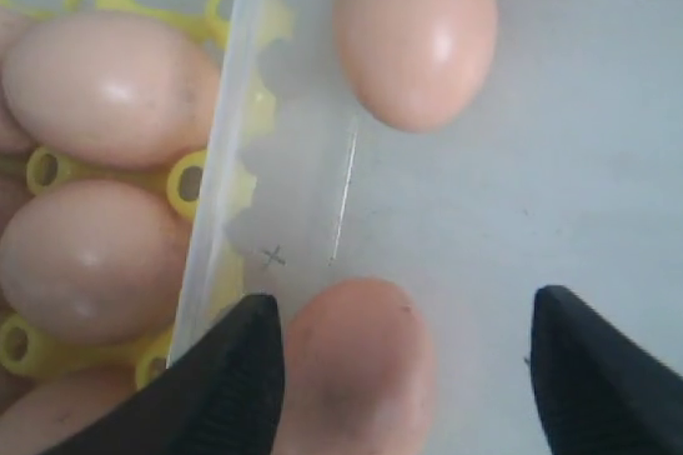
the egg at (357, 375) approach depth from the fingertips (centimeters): 1.2
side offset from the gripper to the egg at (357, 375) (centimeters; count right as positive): -1.0
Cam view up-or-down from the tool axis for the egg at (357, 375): down
